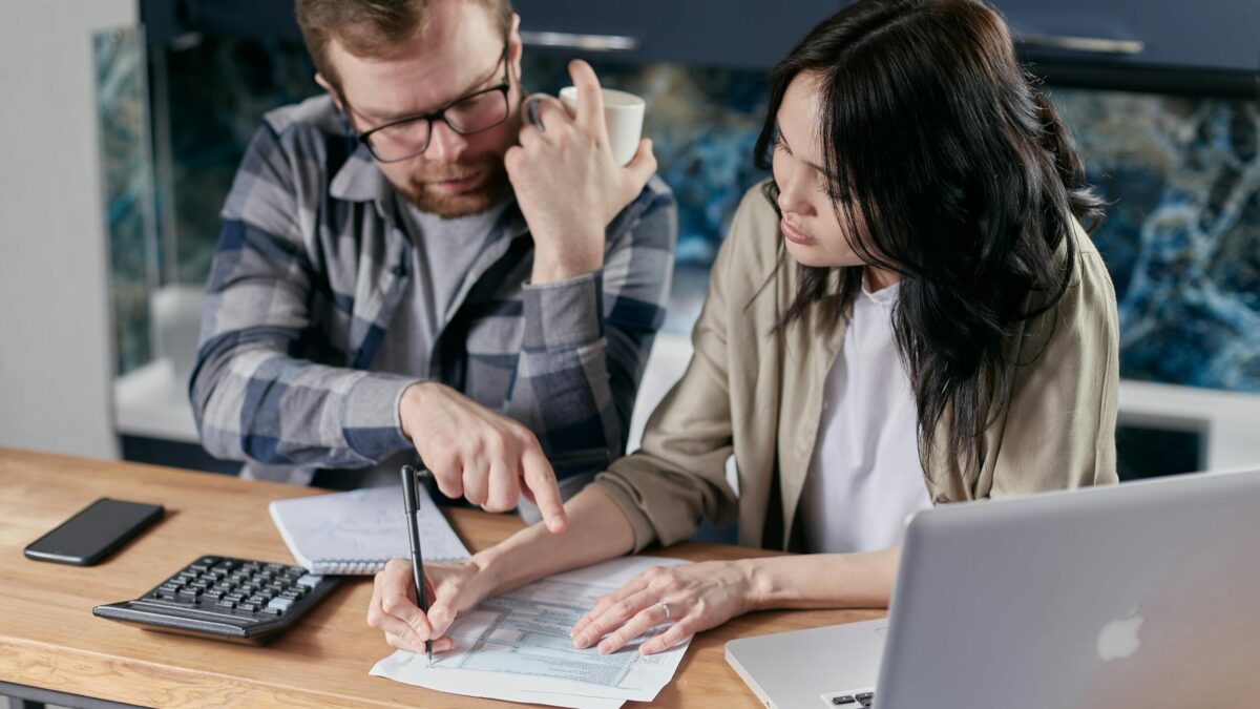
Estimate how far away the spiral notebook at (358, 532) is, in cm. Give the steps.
Edges: (269, 506), (471, 555)
Physical span parallel to the image plane ≈ 22.5 cm
Span in the image = √((471 - 269)² + (555 - 506)²) = 208 px
Focal length ≈ 1300 px
Distance from the camera = focal length · physical span / span in the image = 1300 · 22.5 / 208 = 140.6 cm
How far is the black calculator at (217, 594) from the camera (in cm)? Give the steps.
Edges: (92, 611), (342, 580)
Physical span parallel to the image plane ≈ 23.6 cm
Span in the image = √((342 - 92)² + (611 - 580)²) = 252 px
Distance from the camera = focal length · physical span / span in the image = 1300 · 23.6 / 252 = 121.7 cm
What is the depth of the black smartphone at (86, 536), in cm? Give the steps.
Edges: (24, 555), (165, 510)
Physical span parallel to the image plane ≈ 15.7 cm
Span in the image = √((165 - 24)² + (555 - 510)²) = 148 px
Distance from the camera = focal length · physical span / span in the image = 1300 · 15.7 / 148 = 137.9 cm
